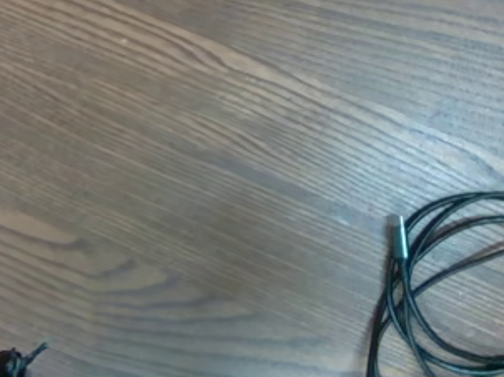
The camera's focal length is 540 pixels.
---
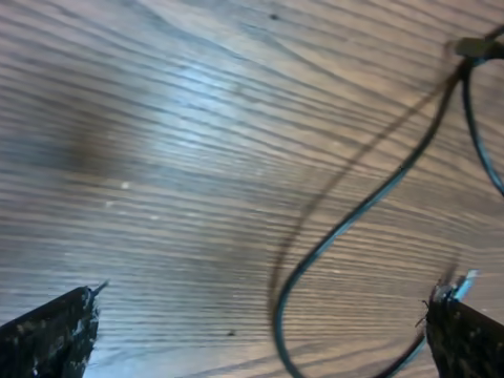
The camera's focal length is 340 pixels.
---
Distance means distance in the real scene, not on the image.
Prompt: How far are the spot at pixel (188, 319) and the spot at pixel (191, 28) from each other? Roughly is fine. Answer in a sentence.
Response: The 3D distance between the spot at pixel (188, 319) and the spot at pixel (191, 28) comes to 14 cm.

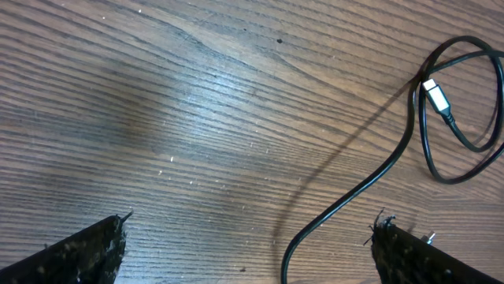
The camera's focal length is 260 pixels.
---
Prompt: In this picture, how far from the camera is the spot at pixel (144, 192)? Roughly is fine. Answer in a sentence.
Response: The spot at pixel (144, 192) appears at a camera distance of 16 cm.

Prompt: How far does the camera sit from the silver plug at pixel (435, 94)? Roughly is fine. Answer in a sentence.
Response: The depth at the silver plug at pixel (435, 94) is 22 cm.

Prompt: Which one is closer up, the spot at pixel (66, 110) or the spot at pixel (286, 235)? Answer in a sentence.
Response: Between the spot at pixel (66, 110) and the spot at pixel (286, 235), the lens is nearest to the spot at pixel (66, 110).

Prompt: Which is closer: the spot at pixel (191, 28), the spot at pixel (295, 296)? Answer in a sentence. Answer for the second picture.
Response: Of the spot at pixel (191, 28) and the spot at pixel (295, 296), the lower depth value goes to the spot at pixel (191, 28).

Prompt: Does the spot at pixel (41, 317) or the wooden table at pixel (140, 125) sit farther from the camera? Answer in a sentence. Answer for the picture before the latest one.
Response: Between the spot at pixel (41, 317) and the wooden table at pixel (140, 125), the one lying at greater depth is the wooden table at pixel (140, 125).

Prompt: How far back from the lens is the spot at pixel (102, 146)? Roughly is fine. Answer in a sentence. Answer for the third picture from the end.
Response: The distance between the lens and the spot at pixel (102, 146) is 39 cm.

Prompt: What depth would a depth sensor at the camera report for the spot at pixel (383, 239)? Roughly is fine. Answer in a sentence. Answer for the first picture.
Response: The spot at pixel (383, 239) appears at a camera distance of 36 cm.

